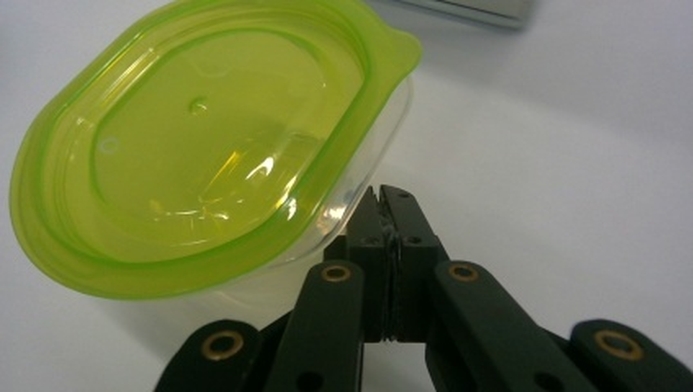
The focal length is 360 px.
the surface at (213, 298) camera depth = 126 millimetres.
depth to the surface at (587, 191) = 134 millimetres.
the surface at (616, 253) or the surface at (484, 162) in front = The surface at (616, 253).
